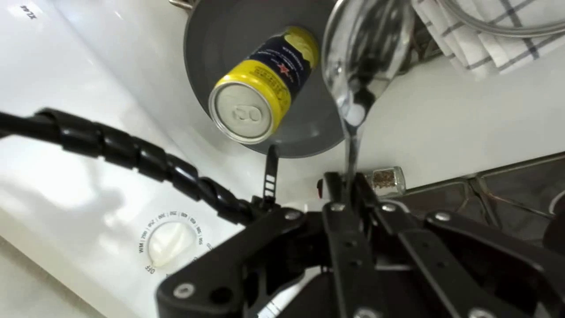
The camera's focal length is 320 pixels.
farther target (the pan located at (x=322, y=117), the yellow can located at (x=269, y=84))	The pan
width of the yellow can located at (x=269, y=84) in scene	5 centimetres
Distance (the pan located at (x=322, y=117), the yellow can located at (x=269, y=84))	15 centimetres
